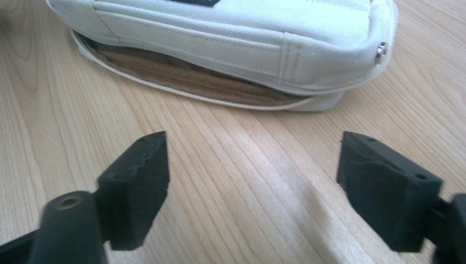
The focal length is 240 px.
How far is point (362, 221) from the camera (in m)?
0.12
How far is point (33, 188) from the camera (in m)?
0.14
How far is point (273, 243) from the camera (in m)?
0.12
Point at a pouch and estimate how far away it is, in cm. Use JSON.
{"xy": [266, 54], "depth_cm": 11.9}
